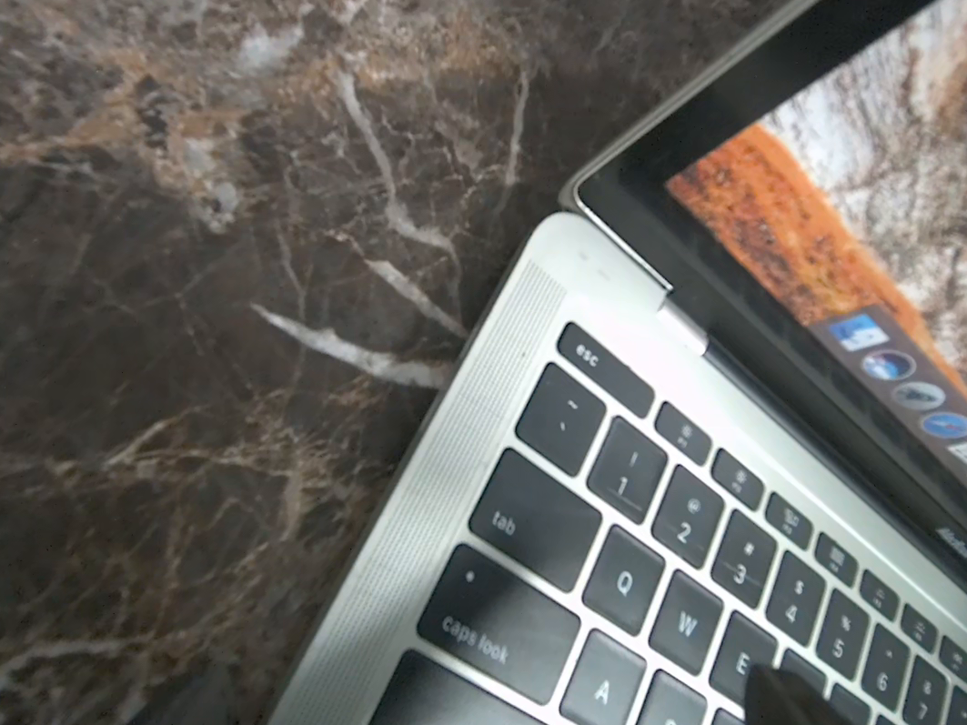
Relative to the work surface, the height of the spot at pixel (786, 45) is 2.1 inches.
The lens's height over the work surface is 4.4 inches.
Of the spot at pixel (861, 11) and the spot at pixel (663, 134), the spot at pixel (663, 134) is lower.
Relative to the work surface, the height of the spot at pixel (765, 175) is 1.6 inches.
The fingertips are 0.8 inches off the work surface.
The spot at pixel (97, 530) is 0.0 inches above the work surface.
